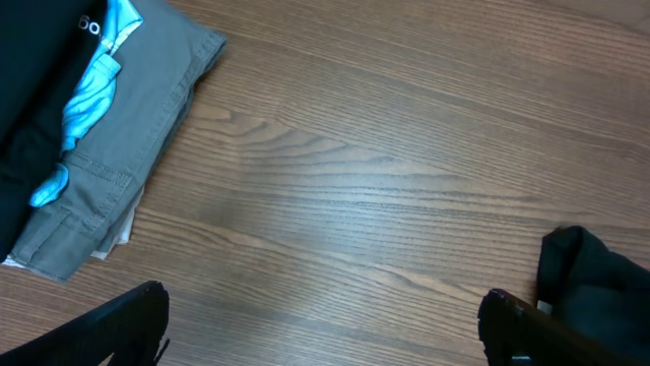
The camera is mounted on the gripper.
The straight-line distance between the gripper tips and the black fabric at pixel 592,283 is 39.4 centimetres.
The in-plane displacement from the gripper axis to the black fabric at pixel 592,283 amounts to 28.8 centimetres right and 17.9 centimetres down.
